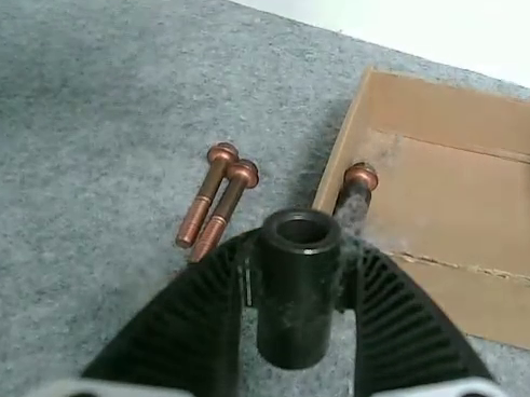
### Before I pick it up, is the black sleeve wider than 12 mm?
Yes

### length the black sleeve please
40 mm

